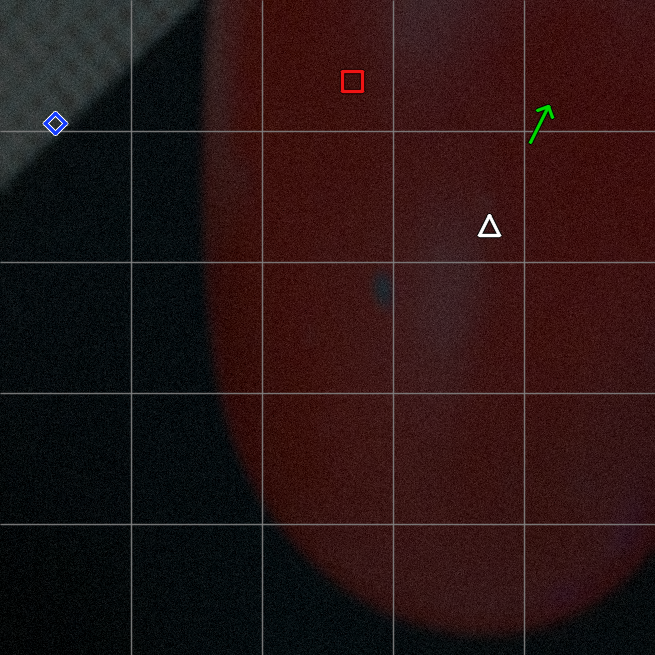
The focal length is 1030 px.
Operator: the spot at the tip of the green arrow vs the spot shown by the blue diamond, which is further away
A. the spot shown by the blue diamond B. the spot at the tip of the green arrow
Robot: A. the spot shown by the blue diamond
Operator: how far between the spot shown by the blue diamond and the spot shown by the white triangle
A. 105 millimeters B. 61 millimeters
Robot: B. 61 millimeters
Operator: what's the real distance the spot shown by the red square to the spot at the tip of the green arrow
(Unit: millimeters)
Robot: 15 millimeters
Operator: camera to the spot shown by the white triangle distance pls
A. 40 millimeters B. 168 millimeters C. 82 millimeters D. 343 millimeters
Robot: C. 82 millimeters
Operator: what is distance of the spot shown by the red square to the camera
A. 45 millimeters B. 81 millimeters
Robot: B. 81 millimeters
